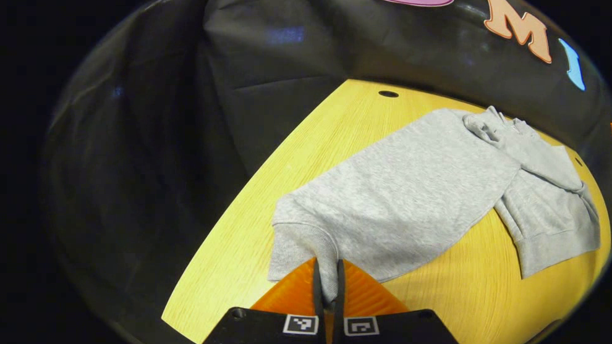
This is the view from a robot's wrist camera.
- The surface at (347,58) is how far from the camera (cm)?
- About 47.3 cm
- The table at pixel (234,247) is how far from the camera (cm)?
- About 16.0 cm
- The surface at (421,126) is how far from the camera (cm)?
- About 27.6 cm
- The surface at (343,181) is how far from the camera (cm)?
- About 19.8 cm
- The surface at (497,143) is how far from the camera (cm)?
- About 20.7 cm
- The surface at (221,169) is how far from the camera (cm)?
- About 62.7 cm
